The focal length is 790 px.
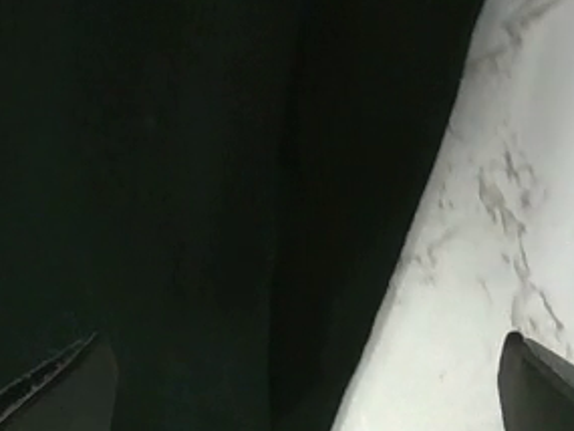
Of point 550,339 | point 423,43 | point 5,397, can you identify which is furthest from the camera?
point 550,339

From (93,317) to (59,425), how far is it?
109 millimetres

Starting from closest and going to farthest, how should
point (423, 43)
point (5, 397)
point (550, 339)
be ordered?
point (5, 397), point (423, 43), point (550, 339)

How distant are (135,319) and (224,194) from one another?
0.174ft

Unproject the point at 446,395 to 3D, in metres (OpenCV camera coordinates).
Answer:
(0.041, 0.046, 0.199)

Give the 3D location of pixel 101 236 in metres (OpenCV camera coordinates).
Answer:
(-0.049, 0.006, 0.210)

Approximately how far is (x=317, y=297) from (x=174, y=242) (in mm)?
39

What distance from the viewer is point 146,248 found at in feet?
0.68

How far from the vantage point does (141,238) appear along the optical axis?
0.20 m

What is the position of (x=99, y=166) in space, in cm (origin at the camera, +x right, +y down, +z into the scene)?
(-4.7, -1.2, 19.9)

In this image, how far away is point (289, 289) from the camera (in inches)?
7.79

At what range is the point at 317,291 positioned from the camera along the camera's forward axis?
0.20 m

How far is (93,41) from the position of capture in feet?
0.60

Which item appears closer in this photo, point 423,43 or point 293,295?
point 423,43

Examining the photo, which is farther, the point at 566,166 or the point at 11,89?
the point at 11,89

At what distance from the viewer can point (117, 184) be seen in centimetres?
20.0

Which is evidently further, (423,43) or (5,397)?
(423,43)

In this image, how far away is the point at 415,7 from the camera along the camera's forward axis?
0.16 metres

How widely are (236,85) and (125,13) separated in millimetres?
30

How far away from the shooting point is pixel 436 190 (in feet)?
0.58

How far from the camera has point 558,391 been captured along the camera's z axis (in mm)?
111

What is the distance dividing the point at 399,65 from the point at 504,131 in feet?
0.09

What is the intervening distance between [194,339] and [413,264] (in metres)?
0.07
